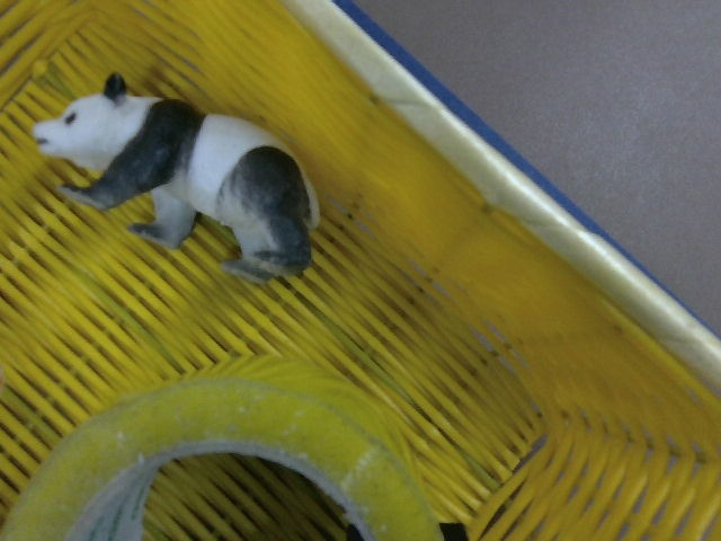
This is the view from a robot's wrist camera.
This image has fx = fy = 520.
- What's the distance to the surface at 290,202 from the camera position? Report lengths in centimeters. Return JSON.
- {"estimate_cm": 15.0}
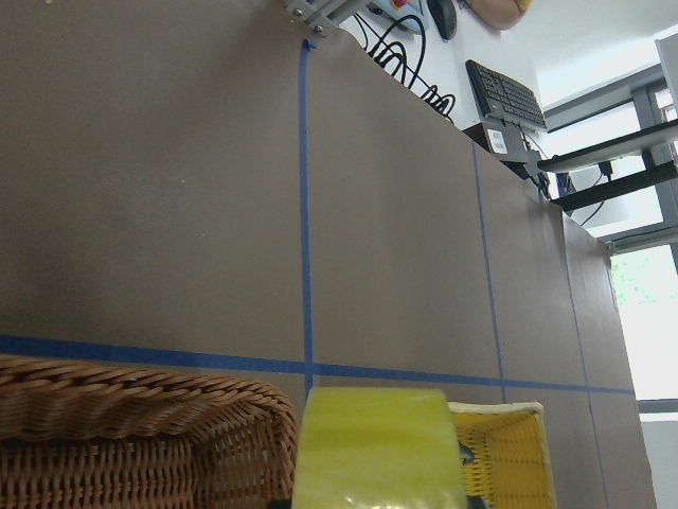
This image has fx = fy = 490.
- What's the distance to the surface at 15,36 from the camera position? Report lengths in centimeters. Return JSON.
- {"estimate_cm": 31.1}
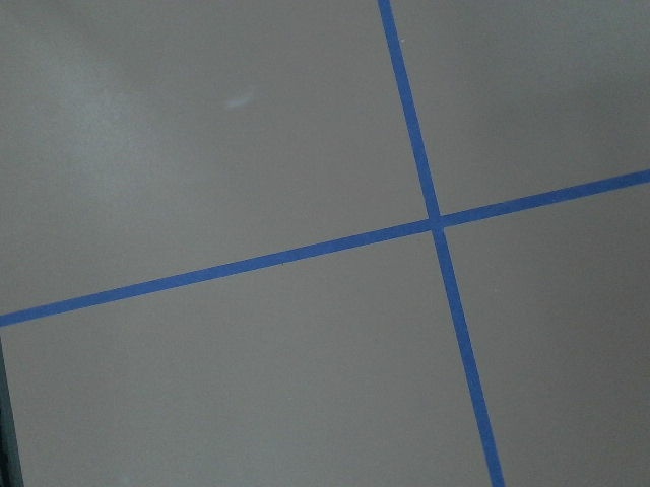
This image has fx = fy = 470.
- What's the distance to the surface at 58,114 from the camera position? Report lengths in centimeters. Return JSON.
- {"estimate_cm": 43.7}
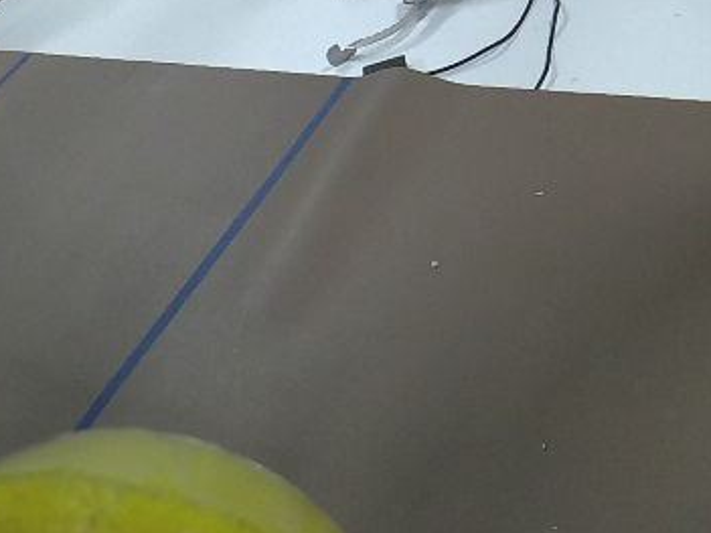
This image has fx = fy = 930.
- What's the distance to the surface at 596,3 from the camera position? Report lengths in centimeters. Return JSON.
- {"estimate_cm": 88.9}
